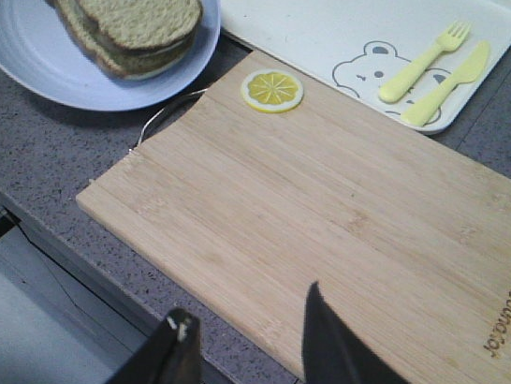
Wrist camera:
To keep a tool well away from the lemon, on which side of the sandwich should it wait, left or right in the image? left
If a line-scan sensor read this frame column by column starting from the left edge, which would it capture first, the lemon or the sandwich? the sandwich
